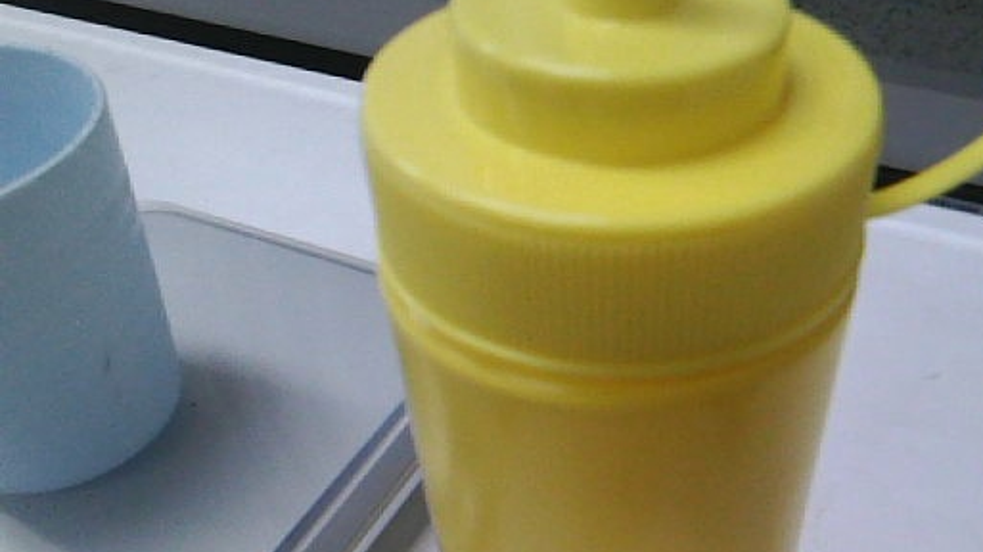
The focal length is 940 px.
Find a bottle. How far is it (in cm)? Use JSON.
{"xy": [623, 148], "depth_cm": 9.4}
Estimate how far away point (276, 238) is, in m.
0.302
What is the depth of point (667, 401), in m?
0.105
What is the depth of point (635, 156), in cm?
9.5
